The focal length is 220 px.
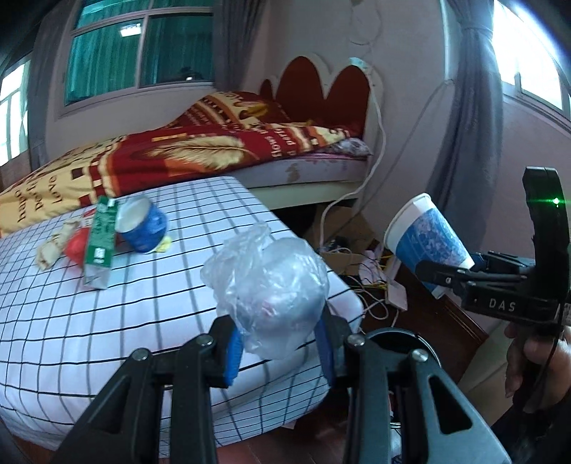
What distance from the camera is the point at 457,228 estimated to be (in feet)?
1.72

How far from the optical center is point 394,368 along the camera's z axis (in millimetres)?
63

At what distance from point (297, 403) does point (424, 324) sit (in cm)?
70.3

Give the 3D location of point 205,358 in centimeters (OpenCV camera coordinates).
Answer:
(-2.8, 4.3, 7.1)

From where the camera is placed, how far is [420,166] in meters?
0.74

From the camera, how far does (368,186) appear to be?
1.04m

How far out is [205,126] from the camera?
0.94m

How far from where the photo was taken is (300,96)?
48.54 inches

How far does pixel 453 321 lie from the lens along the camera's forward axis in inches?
26.58

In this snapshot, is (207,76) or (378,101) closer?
(378,101)

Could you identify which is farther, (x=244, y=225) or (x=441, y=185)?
(x=441, y=185)

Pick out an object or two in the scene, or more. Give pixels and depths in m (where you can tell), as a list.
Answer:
- crumpled clear plastic bag (267,289)
- green carton (101,246): 0.203 m
- checked table (106,321): 0.179 m
- paper wrapper (53,243)

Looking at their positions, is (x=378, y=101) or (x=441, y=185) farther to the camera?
(x=378, y=101)

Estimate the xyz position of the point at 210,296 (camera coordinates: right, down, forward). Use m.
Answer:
(-0.077, 0.060, 0.233)

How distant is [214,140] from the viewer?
0.62 metres

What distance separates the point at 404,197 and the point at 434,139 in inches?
12.28

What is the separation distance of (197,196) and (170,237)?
171 mm

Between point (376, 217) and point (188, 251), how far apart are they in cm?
99.0
